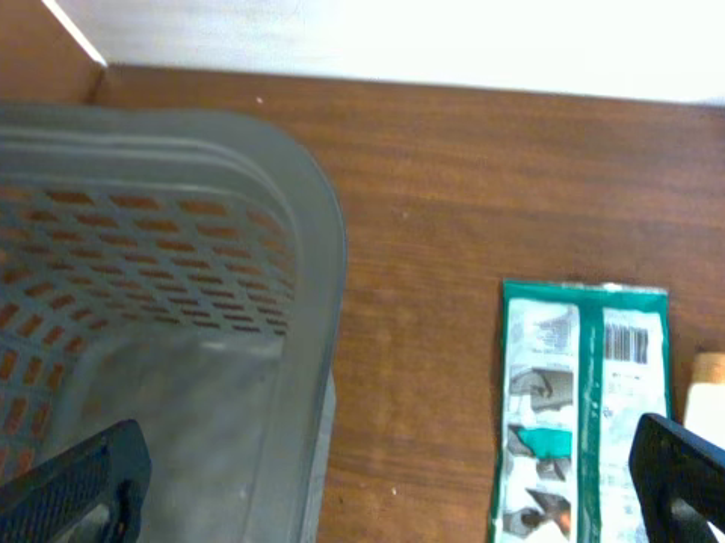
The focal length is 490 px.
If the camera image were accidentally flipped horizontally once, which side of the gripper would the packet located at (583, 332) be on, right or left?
left
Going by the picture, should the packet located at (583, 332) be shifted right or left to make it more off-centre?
right
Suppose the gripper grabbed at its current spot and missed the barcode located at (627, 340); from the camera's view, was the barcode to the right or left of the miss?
right
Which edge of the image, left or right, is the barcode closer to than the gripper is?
right
